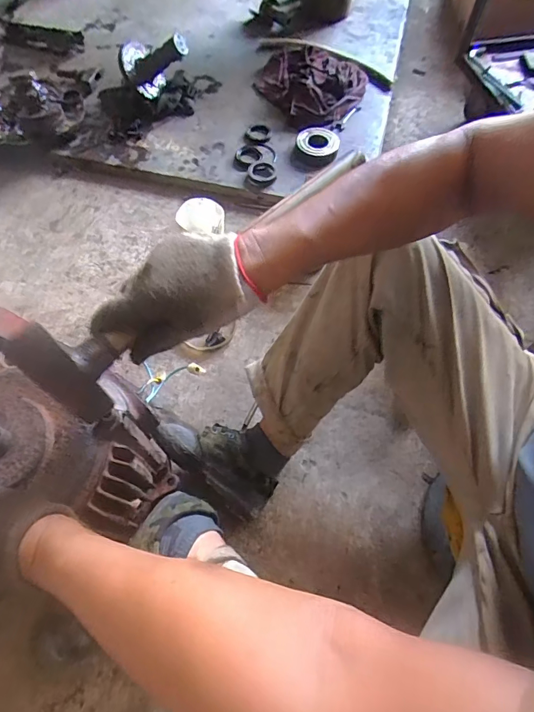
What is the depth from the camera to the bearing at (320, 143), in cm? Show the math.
Opposite edges: (294, 145), (339, 145)
True size parallel to the image plane ≈ 11.2 cm
Size in the image = 339 − 294 = 45 px
Focal length ≈ 410 px
Distance = focal length × true size / size in the image = 410 × 11.2 / 45 = 102.0 cm
